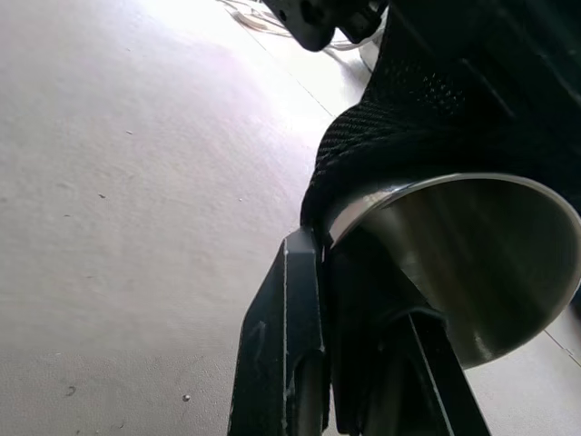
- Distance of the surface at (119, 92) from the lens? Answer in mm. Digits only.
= 218
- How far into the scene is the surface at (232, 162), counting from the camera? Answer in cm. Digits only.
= 21.5
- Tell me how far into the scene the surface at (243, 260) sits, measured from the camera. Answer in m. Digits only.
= 0.166
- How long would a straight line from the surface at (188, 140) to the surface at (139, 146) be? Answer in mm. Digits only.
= 30
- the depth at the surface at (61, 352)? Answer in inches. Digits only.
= 4.4
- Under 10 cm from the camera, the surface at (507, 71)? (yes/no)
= Yes
